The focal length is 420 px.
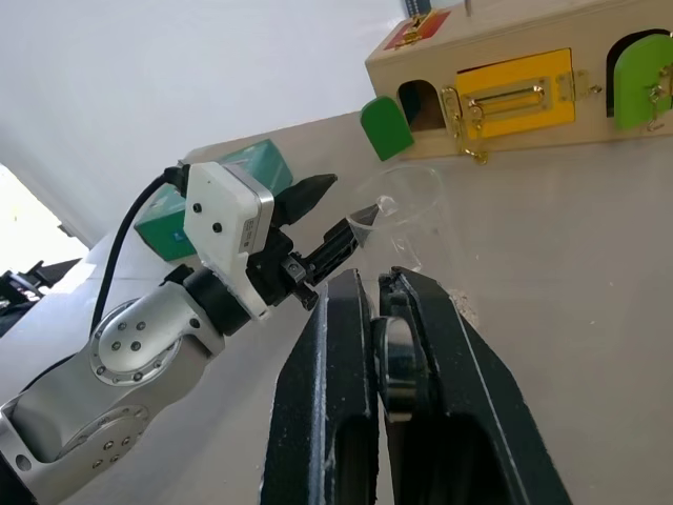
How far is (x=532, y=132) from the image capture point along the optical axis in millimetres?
424

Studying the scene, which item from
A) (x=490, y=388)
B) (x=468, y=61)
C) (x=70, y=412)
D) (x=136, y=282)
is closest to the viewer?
(x=490, y=388)

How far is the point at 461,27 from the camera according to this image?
411 millimetres

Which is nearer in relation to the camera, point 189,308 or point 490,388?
point 490,388

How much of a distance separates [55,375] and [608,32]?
0.478 meters

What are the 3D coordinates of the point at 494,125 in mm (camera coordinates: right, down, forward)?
(168, -131, 428)

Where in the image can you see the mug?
[409, 201]

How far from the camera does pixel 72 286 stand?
0.678 metres

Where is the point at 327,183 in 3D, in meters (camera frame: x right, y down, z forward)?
(-0.004, -0.050, 0.303)

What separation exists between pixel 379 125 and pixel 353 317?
0.434 metres

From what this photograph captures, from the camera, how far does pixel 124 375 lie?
241mm

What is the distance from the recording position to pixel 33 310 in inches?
26.55

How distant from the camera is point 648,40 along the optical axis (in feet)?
1.063

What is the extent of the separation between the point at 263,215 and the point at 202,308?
8.0cm

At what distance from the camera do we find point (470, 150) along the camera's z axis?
1.526 feet

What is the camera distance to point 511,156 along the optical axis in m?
0.445

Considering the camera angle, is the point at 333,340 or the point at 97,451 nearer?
the point at 333,340

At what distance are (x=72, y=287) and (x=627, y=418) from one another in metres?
0.743
